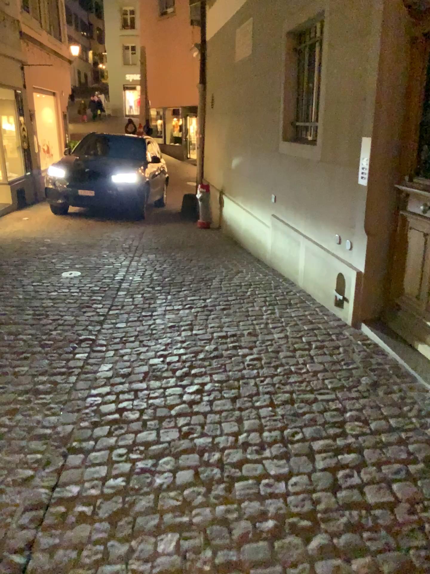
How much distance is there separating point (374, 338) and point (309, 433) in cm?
118

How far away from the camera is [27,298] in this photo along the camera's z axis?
4316mm

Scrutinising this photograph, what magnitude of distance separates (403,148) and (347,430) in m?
1.80

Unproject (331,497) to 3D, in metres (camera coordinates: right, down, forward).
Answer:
(0.44, 0.82, 1.78)

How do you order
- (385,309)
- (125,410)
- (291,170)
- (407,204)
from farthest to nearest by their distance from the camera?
(291,170) → (385,309) → (407,204) → (125,410)

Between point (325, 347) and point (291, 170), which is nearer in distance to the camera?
point (325, 347)

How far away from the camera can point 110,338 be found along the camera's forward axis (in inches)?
136

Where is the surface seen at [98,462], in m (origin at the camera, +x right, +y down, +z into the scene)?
(-0.52, 0.81, 2.11)

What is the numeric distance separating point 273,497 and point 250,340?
1526mm

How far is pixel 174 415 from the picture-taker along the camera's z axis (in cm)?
243

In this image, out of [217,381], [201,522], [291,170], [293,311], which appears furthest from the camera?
[291,170]

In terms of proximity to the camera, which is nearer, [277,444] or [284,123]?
[277,444]

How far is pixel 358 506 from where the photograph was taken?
1.73 metres

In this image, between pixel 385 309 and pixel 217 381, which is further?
pixel 385 309

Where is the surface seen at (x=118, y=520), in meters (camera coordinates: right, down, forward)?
(-0.36, 0.89, 1.76)

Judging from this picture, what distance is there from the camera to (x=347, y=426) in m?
2.22

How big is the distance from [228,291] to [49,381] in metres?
2.00

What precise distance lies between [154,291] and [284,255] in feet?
4.55

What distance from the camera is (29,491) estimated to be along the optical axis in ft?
6.41

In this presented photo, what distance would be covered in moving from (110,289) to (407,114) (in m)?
3.00

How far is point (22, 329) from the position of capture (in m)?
3.62

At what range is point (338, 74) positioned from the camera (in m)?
3.42

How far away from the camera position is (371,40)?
2.85 meters
